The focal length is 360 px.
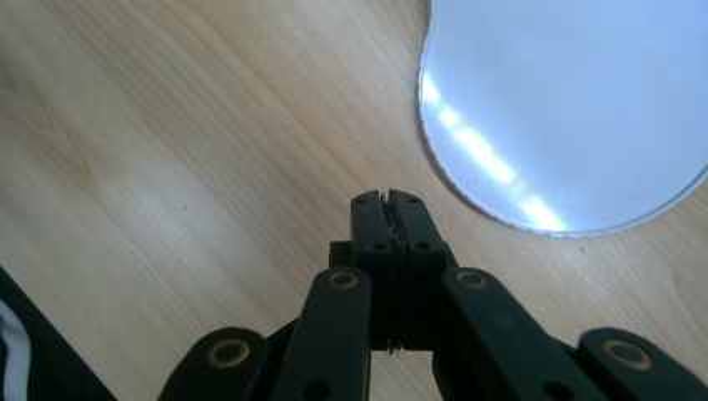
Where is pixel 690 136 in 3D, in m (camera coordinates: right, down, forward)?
(0.182, -0.034, 0.195)

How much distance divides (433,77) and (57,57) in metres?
0.25

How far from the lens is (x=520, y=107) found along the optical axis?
0.20m

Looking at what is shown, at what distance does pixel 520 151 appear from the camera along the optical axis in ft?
0.67

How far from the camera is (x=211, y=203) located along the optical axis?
0.24 m

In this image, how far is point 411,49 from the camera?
216 mm

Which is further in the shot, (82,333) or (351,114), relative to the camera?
(82,333)

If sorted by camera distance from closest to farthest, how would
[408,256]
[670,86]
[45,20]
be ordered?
[408,256] → [670,86] → [45,20]

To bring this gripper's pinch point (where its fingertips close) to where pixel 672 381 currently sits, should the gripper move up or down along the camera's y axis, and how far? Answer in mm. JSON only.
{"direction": "down", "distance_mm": 18}

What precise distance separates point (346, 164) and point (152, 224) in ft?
0.45

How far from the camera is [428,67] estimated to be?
20.6 cm

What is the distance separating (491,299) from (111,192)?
262 millimetres

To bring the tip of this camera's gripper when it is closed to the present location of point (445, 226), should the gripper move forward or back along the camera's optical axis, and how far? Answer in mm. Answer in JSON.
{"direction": "forward", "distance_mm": 109}

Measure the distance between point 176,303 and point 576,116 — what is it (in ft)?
0.90

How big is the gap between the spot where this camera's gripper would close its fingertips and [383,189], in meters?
0.11

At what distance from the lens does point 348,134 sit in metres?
0.22

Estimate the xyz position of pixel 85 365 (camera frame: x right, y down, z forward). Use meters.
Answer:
(-0.191, 0.118, 0.257)

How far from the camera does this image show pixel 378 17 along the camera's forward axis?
216mm

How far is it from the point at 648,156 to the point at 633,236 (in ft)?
0.15

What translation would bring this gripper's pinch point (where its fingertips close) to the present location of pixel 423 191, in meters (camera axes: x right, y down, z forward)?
(0.034, -0.012, 0.109)

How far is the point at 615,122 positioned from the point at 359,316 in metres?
0.21

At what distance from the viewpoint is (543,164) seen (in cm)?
20.2

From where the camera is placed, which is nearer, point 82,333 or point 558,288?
point 558,288

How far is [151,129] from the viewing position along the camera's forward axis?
23.8 cm

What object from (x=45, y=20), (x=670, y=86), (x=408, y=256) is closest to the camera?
(x=408, y=256)

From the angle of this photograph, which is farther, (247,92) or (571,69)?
(247,92)

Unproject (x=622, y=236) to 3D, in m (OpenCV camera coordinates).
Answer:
(0.157, 0.021, 0.210)
